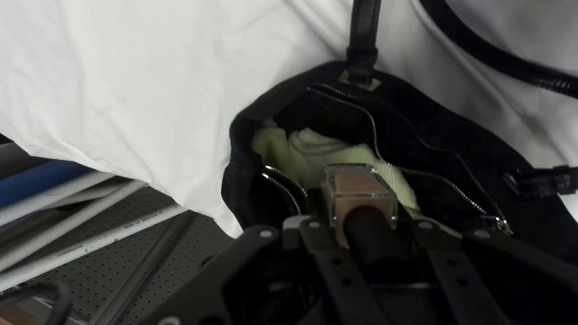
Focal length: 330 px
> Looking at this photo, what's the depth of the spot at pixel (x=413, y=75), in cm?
Around 29.7 centimetres.
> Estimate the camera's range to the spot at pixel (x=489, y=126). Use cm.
Around 29.4 centimetres.
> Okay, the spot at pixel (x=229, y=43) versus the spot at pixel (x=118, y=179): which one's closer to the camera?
The spot at pixel (x=229, y=43).
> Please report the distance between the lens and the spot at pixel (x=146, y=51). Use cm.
Around 37.9 centimetres.
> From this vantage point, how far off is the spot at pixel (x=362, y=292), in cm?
Around 8.4 centimetres.
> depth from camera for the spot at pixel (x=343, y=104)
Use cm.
Around 26.5 centimetres.
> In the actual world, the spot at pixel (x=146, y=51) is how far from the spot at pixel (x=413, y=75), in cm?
Around 29.1 centimetres.
